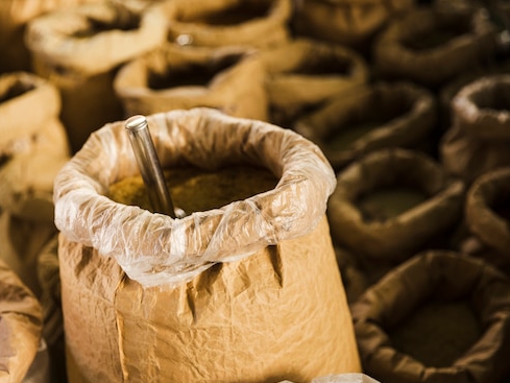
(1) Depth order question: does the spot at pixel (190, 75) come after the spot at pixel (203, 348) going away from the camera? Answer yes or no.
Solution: yes
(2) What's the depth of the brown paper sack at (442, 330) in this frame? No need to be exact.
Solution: 1.8 m
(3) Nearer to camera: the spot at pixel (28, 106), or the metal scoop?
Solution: the metal scoop
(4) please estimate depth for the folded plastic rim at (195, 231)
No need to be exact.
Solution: 1.3 m
